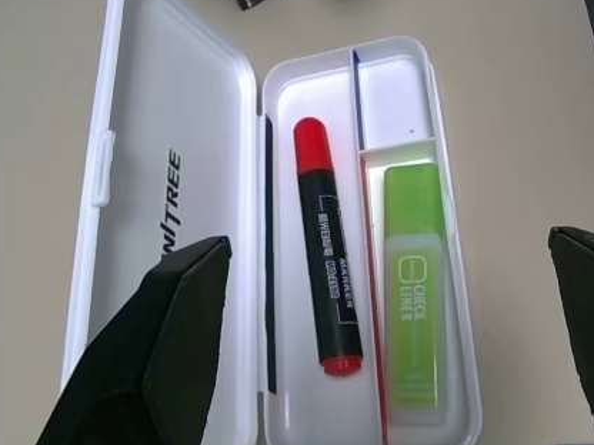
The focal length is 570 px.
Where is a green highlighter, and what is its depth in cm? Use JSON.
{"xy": [414, 223], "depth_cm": 24.2}
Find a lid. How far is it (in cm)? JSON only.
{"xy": [170, 178], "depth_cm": 22.5}
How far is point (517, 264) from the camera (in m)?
0.24
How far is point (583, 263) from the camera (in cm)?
10.4
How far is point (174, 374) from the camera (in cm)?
9.1
